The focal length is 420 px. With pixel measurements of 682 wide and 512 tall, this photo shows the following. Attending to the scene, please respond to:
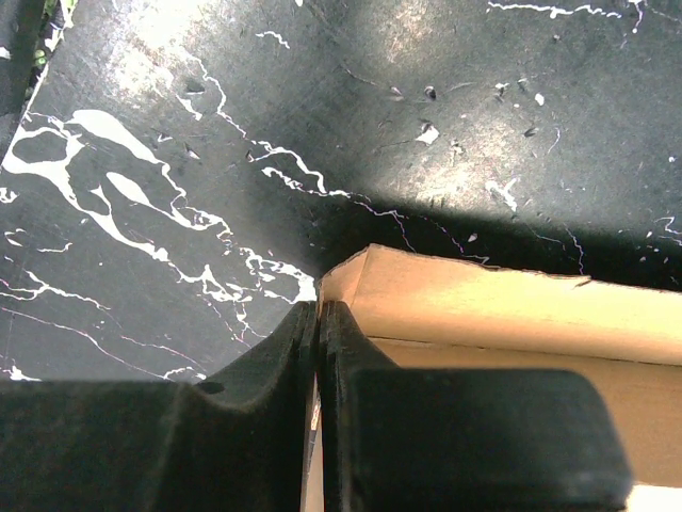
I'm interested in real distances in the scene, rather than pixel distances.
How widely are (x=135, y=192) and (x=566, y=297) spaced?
0.163m

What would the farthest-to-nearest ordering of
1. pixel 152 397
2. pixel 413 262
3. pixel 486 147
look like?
pixel 413 262 → pixel 486 147 → pixel 152 397

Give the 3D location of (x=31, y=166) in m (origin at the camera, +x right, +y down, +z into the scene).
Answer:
(-0.101, -0.030, 0.135)

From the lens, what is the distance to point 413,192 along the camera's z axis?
0.143 meters

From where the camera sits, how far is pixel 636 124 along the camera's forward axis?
13.0 cm

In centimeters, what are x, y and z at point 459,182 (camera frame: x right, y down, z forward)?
(4.0, -2.6, 14.1)

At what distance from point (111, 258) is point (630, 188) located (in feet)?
0.616

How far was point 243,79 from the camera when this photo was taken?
12.1 centimetres

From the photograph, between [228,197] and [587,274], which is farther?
[587,274]

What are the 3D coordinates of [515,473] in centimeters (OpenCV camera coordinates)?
(1.5, 1.8, 3.5)

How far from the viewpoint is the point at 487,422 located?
38mm

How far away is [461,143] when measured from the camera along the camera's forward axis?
5.23 inches

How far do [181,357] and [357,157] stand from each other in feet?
0.398

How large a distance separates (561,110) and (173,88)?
11.7 cm

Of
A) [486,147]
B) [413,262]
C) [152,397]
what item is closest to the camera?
[152,397]

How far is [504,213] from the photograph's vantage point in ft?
0.485

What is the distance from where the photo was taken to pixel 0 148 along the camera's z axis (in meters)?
0.132

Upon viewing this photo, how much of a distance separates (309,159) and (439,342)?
98 millimetres

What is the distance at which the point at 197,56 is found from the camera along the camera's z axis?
117 mm

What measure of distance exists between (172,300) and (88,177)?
5.5 centimetres

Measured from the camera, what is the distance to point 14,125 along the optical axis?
0.128m

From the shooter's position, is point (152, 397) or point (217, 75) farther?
point (217, 75)

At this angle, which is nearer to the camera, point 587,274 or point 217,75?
point 217,75
